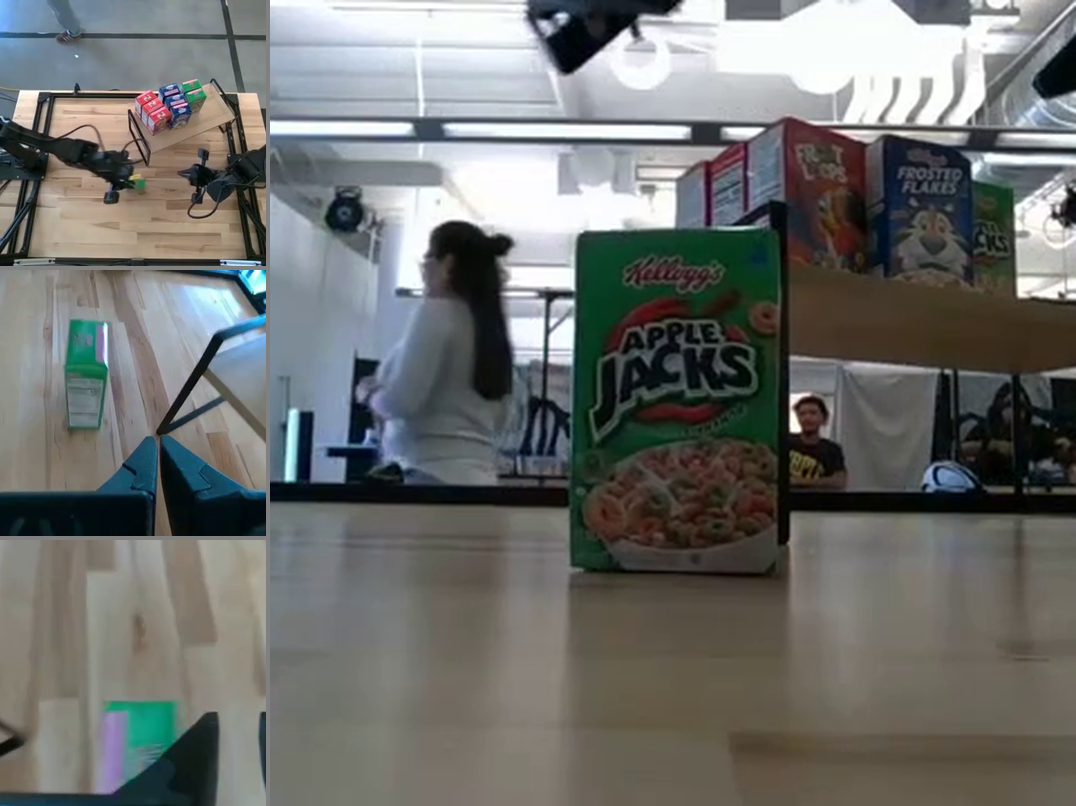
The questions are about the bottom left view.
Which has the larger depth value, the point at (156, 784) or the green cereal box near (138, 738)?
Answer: The more distant is the green cereal box near (138, 738).
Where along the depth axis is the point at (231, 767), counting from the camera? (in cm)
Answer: Its depth is about 29.3 centimetres.
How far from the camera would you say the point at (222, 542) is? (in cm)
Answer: 39.8 centimetres.
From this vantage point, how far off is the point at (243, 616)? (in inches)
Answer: It's roughly 13.9 inches from the lens.
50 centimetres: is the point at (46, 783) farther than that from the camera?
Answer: no
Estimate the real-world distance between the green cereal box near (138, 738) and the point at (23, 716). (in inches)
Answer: Around 4.1 inches.
